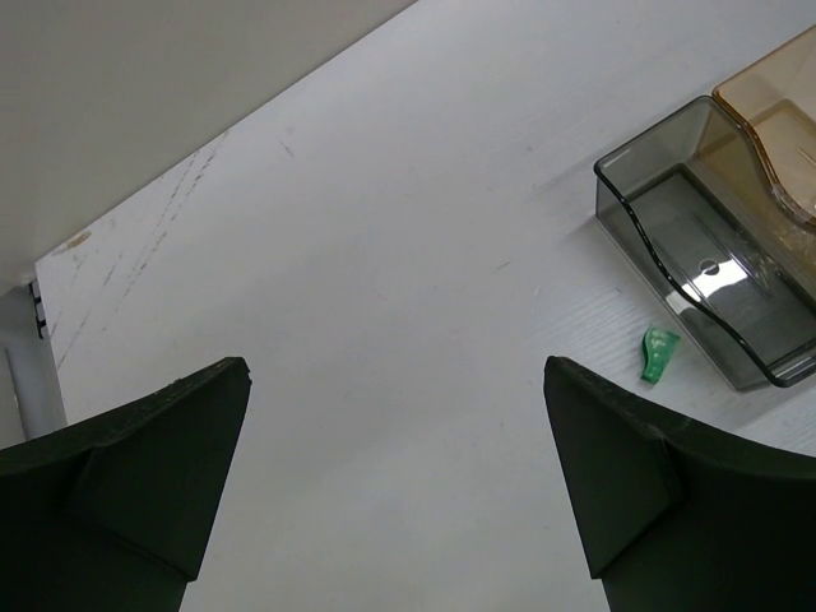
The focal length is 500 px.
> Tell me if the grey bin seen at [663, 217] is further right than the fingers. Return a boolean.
True
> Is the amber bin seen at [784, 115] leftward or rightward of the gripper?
Right, no doubt.
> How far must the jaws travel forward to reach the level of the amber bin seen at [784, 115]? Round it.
0.24 meters along the approach axis.
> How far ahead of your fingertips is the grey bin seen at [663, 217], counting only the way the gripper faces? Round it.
Approx. 0.19 meters.
